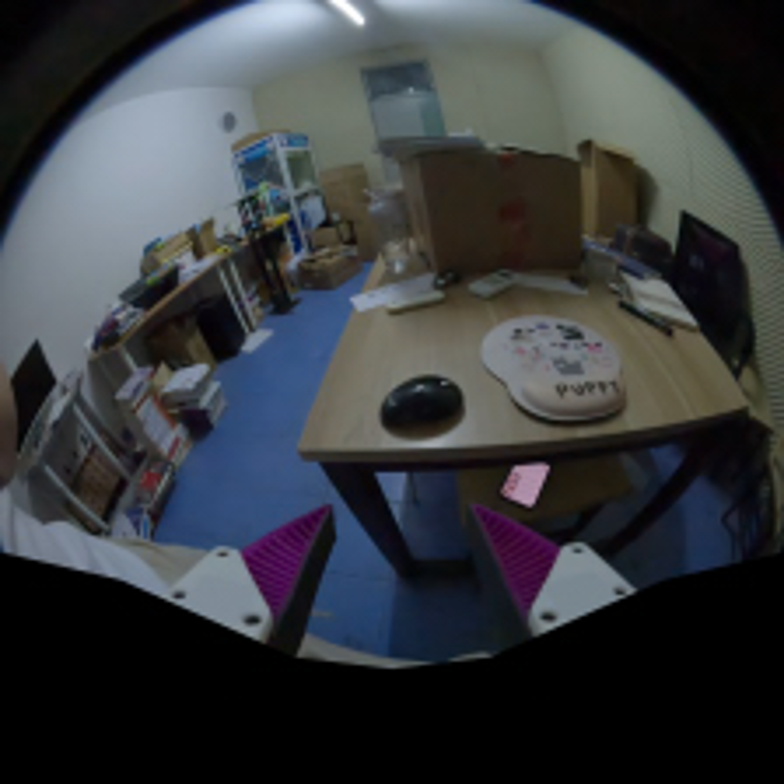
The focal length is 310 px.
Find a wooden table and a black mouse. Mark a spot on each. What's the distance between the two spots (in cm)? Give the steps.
Wooden table: at (516, 432), depth ≈ 33.3 cm
Black mouse: at (425, 404), depth ≈ 35.8 cm
Gap across the image ≈ 11.0 cm
Depth gap = 35.8 - 33.3 = 2.5 cm
Straight-line distance = √(gap across the image² + depth gap²) = √(11.0² + 2.5²) = 11.3 cm
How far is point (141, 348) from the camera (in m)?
1.691
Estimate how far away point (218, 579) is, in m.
0.072
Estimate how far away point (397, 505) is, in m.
1.036
